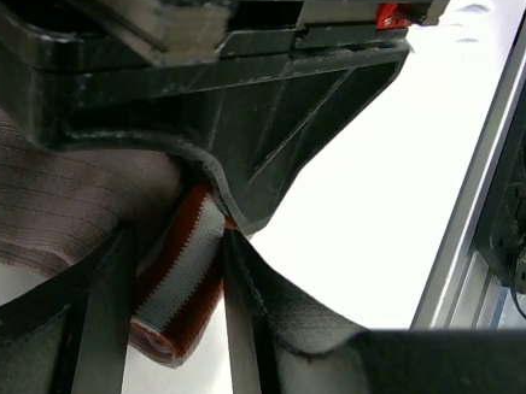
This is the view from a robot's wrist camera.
Query: How far to the left or right of where the gripper is pointing is the metal rail located at (x=460, y=299)?
A: right by 6.5 inches
B: left by 6.5 inches
Result: A: right by 6.5 inches
Query: how far forward must the claw go to be level with the metal rail located at (x=460, y=299)
A: 4.1 inches
B: 1.9 inches
Result: B: 1.9 inches
